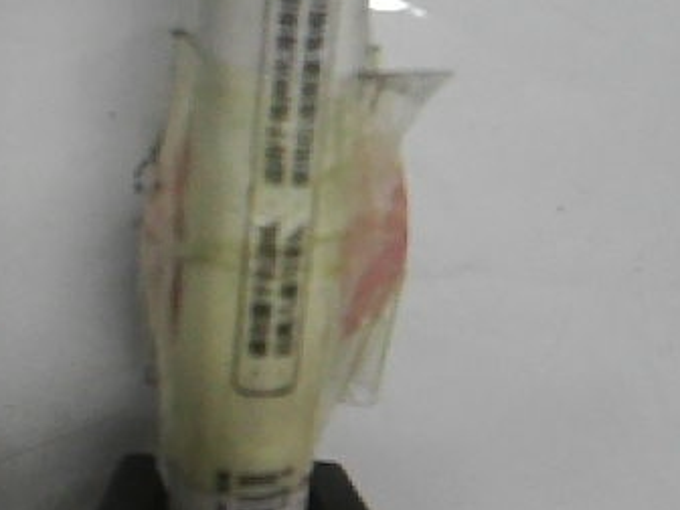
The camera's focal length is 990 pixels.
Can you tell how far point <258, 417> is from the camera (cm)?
About 9.4 cm.
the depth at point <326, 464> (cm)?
About 11.4 cm.
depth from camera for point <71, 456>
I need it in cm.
About 12.8 cm.
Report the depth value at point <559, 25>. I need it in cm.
About 13.0 cm.
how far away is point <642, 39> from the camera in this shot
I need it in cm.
About 13.4 cm.
